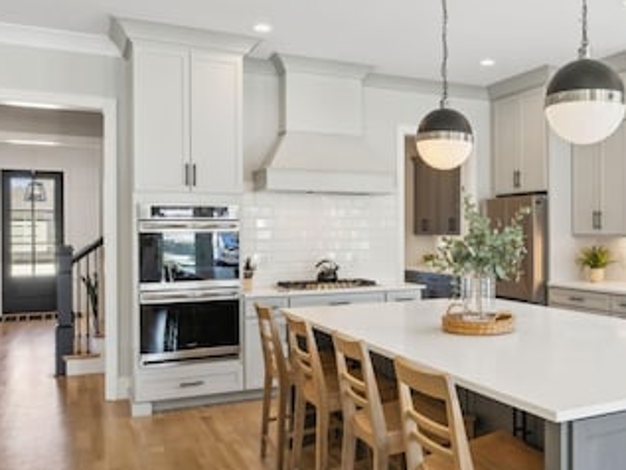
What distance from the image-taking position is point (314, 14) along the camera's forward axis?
453 centimetres

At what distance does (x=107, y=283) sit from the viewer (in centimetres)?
546

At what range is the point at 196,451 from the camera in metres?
4.18

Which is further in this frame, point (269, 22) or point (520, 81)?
point (520, 81)

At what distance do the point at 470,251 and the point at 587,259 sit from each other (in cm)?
316

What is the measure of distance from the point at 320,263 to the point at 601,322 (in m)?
3.14

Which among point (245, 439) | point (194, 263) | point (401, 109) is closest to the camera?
point (245, 439)

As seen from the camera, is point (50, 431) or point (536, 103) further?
point (536, 103)

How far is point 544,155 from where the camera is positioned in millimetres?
5716

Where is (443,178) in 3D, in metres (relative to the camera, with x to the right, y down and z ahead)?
(1.48, -0.64, 7.22)

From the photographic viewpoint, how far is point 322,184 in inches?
218

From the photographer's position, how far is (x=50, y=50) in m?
5.26

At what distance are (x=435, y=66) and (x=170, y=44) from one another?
223cm

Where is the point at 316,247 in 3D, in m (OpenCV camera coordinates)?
(0.06, 0.11, 5.98)

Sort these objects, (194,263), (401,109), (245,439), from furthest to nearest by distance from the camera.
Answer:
(401,109), (194,263), (245,439)

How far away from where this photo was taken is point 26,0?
14.9 ft

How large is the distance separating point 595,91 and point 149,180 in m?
3.49

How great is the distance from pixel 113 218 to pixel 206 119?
40.6 inches

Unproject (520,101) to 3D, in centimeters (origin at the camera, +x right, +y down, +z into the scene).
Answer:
(201, -130, 606)

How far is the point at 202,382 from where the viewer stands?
5.14 m

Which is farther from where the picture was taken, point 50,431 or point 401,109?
point 401,109

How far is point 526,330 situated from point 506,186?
3.54 meters

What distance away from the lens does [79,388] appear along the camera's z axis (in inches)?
235
